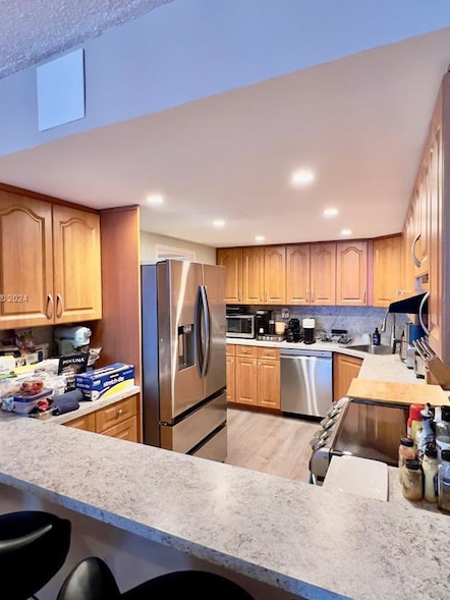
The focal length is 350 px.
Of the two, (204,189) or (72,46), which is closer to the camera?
(72,46)

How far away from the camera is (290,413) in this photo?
4389 mm

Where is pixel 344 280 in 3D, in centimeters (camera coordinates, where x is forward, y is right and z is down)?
(445, 151, -24)

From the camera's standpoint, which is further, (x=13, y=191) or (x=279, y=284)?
(x=279, y=284)

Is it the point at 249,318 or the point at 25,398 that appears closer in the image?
the point at 25,398

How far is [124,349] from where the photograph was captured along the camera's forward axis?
259cm

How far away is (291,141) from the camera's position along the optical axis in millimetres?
1418

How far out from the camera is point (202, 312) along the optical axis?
9.78 feet

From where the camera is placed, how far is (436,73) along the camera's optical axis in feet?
3.18

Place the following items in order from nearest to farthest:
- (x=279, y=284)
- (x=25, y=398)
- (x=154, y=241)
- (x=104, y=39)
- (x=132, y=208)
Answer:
(x=104, y=39), (x=25, y=398), (x=132, y=208), (x=154, y=241), (x=279, y=284)

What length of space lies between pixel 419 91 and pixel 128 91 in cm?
92

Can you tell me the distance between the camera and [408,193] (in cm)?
219

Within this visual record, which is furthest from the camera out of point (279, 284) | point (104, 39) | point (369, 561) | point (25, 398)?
point (279, 284)

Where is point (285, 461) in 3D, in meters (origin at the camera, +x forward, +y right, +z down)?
(3.30, 0.57, 1.53)

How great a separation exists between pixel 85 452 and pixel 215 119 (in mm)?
1289

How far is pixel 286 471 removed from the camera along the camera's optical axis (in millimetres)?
3128

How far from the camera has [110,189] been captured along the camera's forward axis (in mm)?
2080

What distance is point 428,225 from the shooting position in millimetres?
1250

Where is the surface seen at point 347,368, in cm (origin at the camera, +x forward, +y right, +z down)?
(406, 141, 79)

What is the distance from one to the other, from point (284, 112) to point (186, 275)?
1.72 metres

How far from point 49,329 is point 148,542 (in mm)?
1861

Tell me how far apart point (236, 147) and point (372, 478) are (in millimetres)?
1418

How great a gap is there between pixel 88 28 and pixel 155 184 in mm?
877
